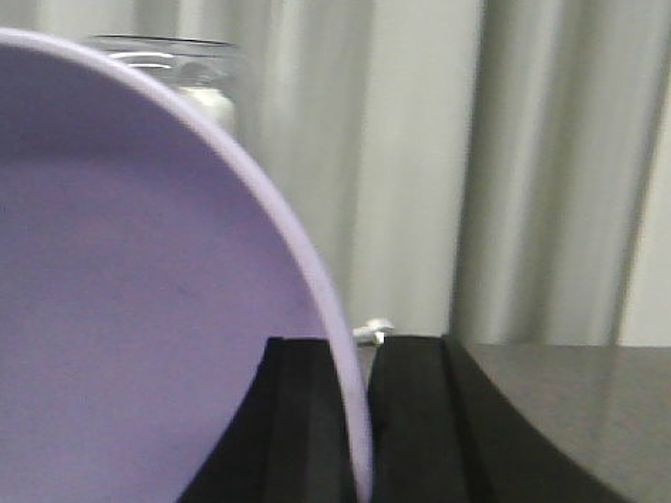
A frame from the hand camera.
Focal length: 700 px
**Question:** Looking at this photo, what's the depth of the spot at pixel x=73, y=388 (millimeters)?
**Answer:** Roughly 173mm.

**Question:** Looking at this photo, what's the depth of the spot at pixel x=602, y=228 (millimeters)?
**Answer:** Roughly 897mm.

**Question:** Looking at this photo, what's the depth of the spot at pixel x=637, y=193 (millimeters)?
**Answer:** Roughly 879mm.

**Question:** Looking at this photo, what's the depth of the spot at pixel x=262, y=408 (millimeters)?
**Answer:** Roughly 94mm.

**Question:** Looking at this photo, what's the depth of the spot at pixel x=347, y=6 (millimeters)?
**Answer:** Roughly 807mm.

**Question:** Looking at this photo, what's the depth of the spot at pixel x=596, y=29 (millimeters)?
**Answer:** Roughly 824mm.

